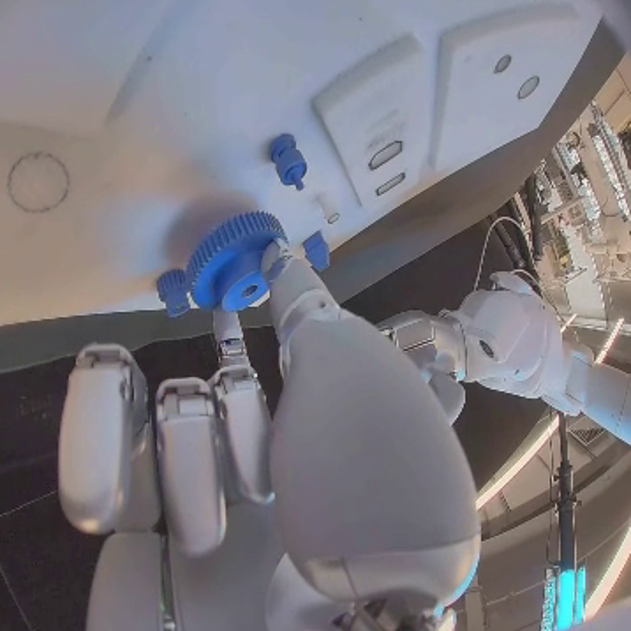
(1) How far is it from the spot at pixel column 238, row 143 over to the spot at pixel column 360, row 127? Report lengths in inches. A rough figure will do.
Solution: 2
(2) distance camera the spot at pixel column 430, row 175
Report lengths in inches. A rough figure will do.
Solution: 8
(3) is the spot at pixel column 296, row 134 nearer to camera compared to the spot at pixel column 307, row 89
Solution: no
(4) Estimate the camera's range to the spot at pixel column 178, row 189. Report lengths in inches. A rough figure will do.
Solution: 4
(5) How far does the camera sit from the spot at pixel column 237, row 196? Report lengths in inches. A rough figure will do.
Solution: 5
(6) Quick one: depth of the spot at pixel column 360, row 127? Report lengths in inches. A rough figure will do.
Solution: 4
